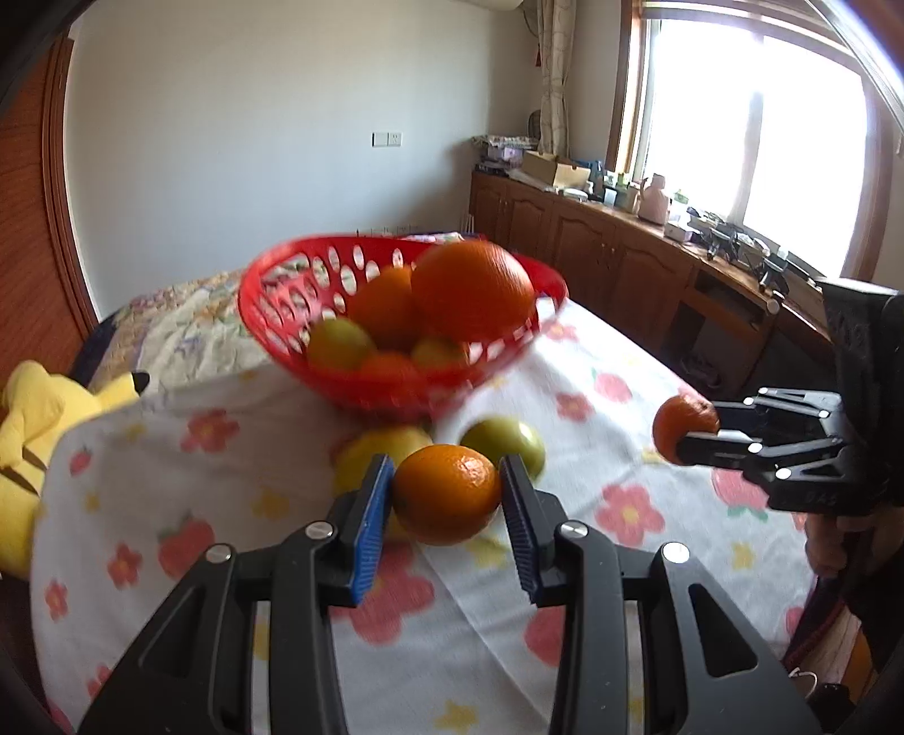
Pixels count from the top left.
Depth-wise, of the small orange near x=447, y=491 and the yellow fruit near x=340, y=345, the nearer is the small orange.
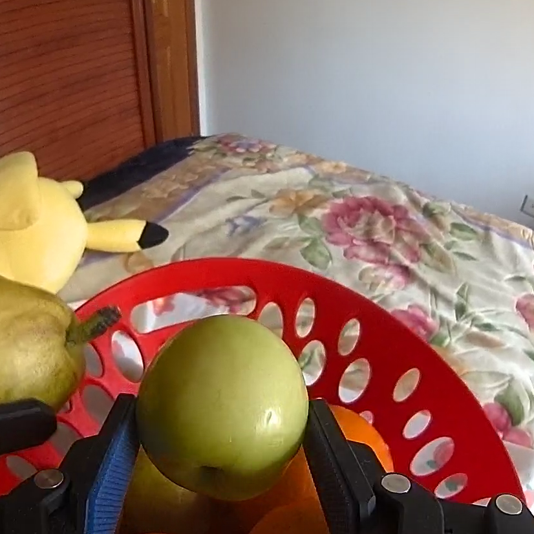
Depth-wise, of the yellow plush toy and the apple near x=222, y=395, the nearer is the apple.
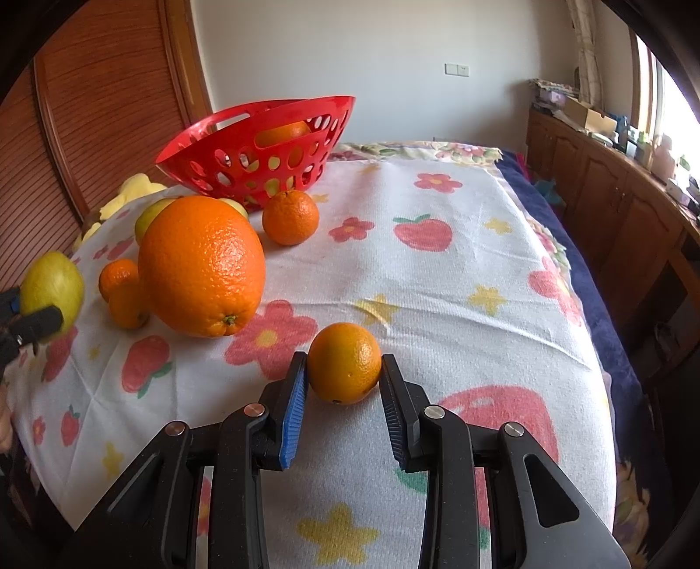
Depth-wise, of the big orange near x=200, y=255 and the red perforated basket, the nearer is the big orange.
